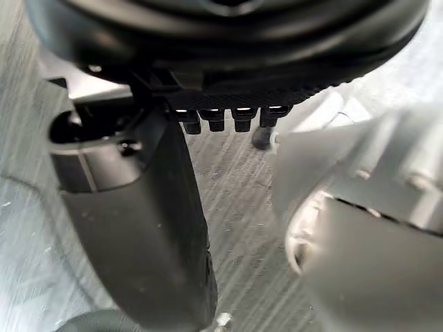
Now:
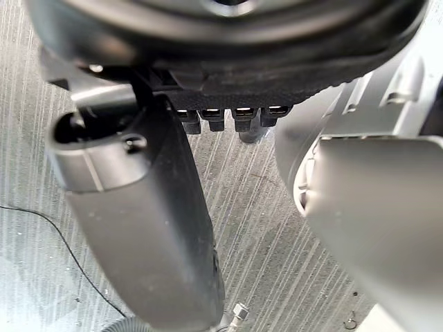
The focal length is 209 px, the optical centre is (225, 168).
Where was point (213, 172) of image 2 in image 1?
[218, 173]
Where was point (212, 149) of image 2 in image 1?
[221, 149]
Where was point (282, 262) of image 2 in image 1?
[271, 279]
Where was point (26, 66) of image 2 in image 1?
hidden
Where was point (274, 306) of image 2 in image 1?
[255, 324]
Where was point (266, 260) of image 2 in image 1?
[255, 274]
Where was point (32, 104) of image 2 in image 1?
hidden
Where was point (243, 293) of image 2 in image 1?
[226, 305]
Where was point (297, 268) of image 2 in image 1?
[286, 287]
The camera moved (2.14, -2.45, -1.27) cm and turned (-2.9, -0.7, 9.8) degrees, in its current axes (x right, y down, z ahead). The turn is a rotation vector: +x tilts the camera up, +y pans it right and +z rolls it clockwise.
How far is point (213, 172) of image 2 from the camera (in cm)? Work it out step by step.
In image 1: (218, 173)
Lens distortion: small
Corrected for the turn = (218, 173) rotated by (2.9, 0.7, -9.8) degrees = (221, 163)
Parallax in y = 163 - 172 = -9 px, too small to triangulate
Depth: about 63.0 cm
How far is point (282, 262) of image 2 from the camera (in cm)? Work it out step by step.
In image 1: (271, 279)
Lens distortion: small
Corrected for the turn = (271, 279) rotated by (2.9, 0.7, -9.8) degrees = (290, 257)
Parallax in x = 290 - 282 = 8 px, too small to triangulate
Depth: about 65.4 cm
